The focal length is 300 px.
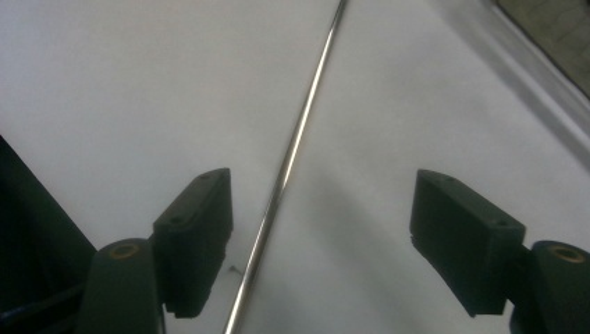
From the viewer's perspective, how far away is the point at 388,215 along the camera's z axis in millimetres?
150

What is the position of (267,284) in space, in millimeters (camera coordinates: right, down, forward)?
(-13, 58, 148)

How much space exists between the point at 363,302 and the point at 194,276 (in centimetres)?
10.4

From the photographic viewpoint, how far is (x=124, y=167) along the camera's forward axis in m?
0.152

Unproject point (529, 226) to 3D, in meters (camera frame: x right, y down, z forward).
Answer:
(0.116, 0.029, 0.148)

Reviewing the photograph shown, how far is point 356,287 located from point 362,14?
138mm

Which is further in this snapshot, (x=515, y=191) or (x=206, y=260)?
(x=515, y=191)

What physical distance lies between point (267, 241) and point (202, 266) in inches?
3.02

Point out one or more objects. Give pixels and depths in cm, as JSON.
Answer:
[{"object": "metal chopstick", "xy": [292, 146], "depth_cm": 15.2}]

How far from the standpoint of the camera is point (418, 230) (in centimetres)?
9.5

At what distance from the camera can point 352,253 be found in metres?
0.149

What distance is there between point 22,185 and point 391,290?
19.1 centimetres

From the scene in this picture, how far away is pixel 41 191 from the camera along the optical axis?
0.151 meters

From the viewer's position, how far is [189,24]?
0.157m

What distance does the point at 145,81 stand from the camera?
0.508 ft

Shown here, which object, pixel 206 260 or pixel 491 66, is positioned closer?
pixel 206 260

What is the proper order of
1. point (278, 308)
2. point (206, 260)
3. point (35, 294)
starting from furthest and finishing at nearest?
point (35, 294) > point (278, 308) > point (206, 260)

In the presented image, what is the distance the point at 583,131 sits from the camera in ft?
0.494
